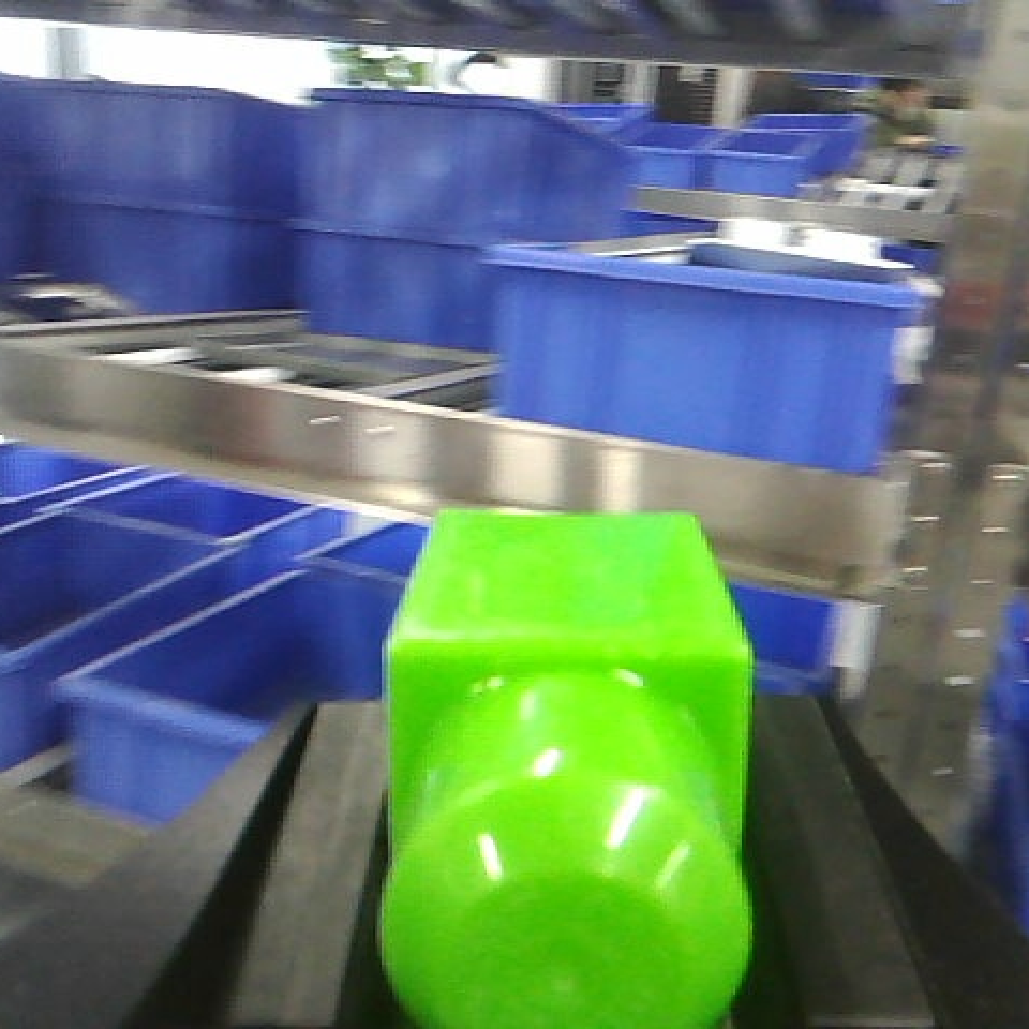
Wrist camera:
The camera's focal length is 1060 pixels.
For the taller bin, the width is 6.1 in.
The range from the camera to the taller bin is 35.0 in.
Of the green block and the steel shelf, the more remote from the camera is the steel shelf.
